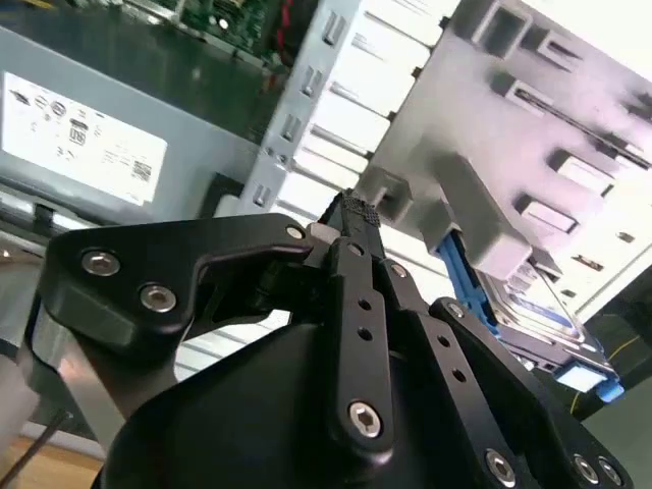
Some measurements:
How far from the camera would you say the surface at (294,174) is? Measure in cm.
37.8 centimeters
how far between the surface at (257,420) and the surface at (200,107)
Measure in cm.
18.0 centimeters
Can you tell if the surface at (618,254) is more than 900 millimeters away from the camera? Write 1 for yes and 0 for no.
0
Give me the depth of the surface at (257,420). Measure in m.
0.064 meters
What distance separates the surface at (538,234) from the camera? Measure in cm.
38.9 centimeters
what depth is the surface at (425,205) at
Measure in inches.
15.0 inches
